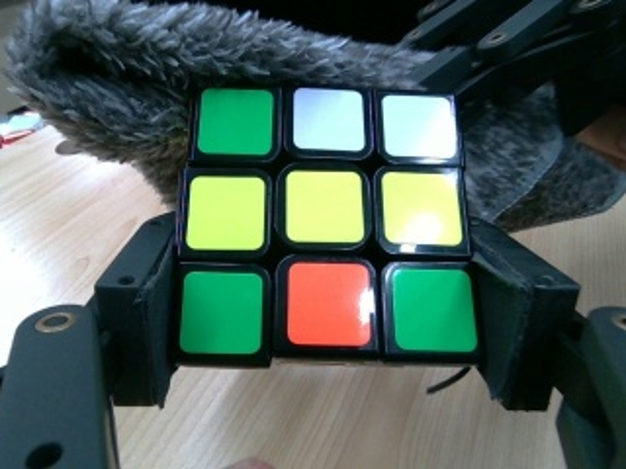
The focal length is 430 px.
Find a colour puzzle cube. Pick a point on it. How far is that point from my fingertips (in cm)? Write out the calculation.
Where the fingertips would meet: at (305, 262), depth ≈ 11.4 cm
Colour puzzle cube: at (323, 243), depth ≈ 8.5 cm
Ahead = object depth - fingertip depth = 8.5 - 11.4 = -2.9 cm
Right of the fingertips ≈ 0.1 cm
Down from the fingertips ≈ -0.6 cm
Total distance = sqrt(ahead^2 + right^2 + down^2) = sqrt((-2.9)^2 + 0.1^2 + (-0.6)^2) = 3.0 cm
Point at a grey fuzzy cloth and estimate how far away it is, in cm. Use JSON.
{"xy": [112, 61], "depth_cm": 10.4}
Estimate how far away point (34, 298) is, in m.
0.276
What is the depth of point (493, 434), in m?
0.182
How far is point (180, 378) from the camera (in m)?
0.219
